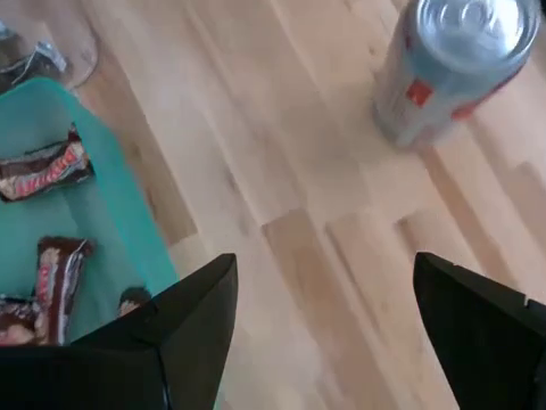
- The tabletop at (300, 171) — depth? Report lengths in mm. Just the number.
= 288
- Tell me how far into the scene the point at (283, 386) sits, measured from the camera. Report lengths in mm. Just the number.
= 272
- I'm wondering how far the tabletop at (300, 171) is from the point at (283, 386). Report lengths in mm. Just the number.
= 162
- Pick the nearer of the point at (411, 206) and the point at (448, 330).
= point at (448, 330)
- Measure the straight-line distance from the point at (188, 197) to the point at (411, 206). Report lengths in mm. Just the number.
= 174
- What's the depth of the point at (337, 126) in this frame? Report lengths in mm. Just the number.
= 288
